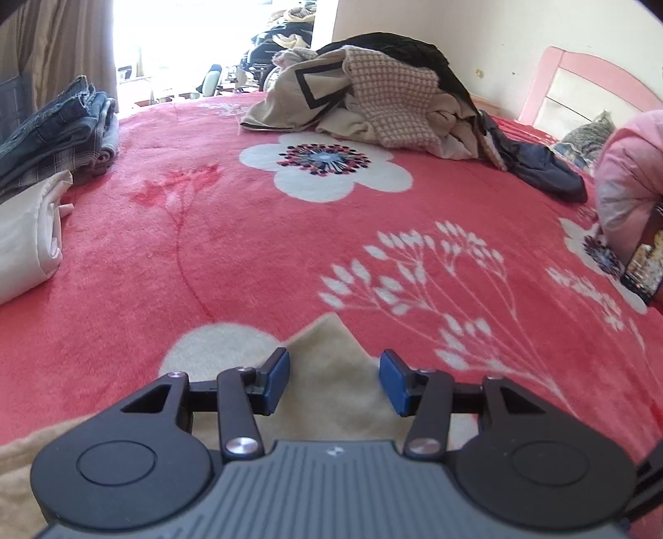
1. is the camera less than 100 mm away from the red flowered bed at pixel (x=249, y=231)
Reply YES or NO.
NO
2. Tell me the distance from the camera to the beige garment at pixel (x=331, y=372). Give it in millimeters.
159 mm
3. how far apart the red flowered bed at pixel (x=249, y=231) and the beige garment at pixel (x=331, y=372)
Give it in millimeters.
161 mm
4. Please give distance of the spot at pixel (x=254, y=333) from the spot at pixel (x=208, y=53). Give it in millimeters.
2472 mm
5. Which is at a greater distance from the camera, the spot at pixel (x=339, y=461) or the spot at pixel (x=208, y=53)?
the spot at pixel (x=208, y=53)
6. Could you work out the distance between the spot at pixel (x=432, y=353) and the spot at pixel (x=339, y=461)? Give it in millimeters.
153 mm
